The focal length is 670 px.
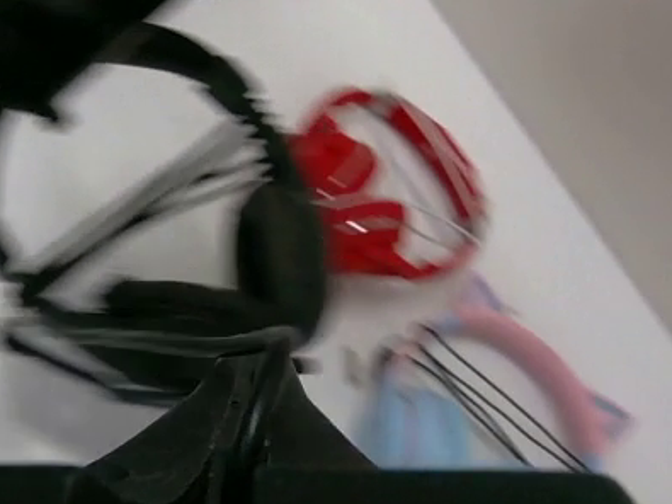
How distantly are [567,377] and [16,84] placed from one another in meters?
0.460

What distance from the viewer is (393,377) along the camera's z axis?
476 mm

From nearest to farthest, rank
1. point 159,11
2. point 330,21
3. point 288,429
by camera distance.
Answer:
1. point 288,429
2. point 159,11
3. point 330,21

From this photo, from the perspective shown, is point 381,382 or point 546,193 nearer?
point 381,382

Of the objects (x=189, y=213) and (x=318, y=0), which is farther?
(x=318, y=0)

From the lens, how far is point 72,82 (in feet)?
0.791

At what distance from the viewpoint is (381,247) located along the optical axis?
481 mm

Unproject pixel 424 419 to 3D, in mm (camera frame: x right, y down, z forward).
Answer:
(56, 108, 432)

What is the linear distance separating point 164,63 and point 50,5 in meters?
0.098

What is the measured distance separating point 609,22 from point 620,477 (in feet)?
1.241

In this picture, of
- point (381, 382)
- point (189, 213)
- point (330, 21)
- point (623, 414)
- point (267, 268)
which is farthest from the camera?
point (330, 21)

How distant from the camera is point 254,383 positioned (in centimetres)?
10.9

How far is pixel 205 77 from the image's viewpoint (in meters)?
0.305

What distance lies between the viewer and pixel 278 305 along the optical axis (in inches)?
11.99

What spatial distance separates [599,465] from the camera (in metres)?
0.508

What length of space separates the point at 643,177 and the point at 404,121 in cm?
21.7

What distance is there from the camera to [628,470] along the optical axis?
57.0cm

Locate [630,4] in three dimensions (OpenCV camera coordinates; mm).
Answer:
(236, -200, 558)

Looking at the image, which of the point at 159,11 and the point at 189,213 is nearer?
the point at 159,11

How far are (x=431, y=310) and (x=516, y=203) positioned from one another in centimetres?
15.8

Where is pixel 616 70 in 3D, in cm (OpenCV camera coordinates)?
(23.8, -15.4, 59.0)

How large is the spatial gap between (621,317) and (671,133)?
0.172 m

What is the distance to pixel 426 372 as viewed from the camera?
53.0cm
